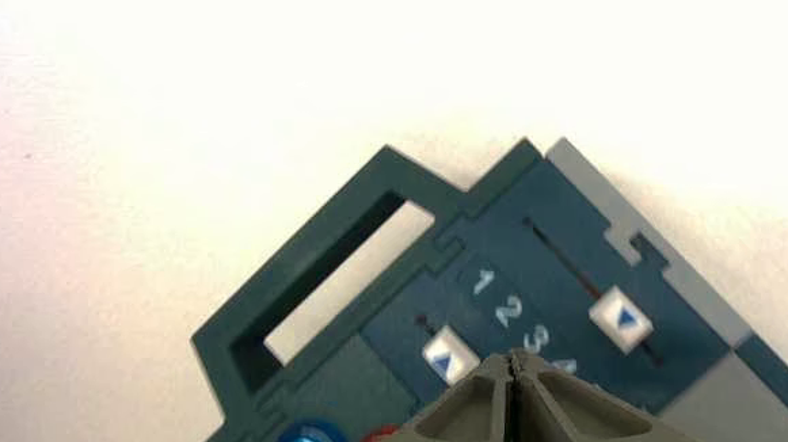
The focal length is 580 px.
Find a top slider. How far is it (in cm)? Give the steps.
Pixel: (620, 319)
Edge pixels: (600, 300), (642, 341)
Size in the image = sqrt((642 - 600)**2 + (341 - 300)**2) = 59 px
Actual size ~ 2.1 cm
Depth = focal length * actual size / size in the image = 580 * 2.1 / 59 = 20.6 cm
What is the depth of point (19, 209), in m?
0.364
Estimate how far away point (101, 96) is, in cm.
35.8
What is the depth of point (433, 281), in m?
0.230
